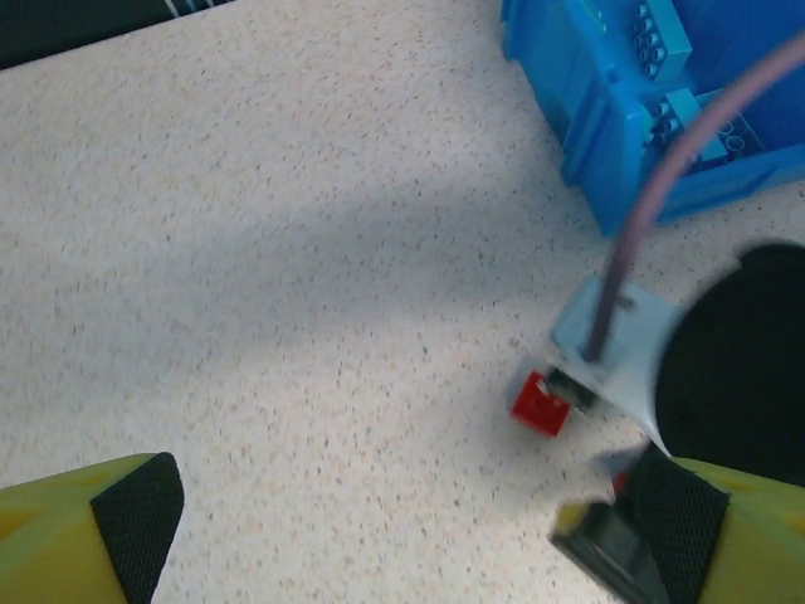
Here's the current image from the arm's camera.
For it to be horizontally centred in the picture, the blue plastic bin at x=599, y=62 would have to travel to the left.
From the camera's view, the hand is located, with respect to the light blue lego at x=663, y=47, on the left.
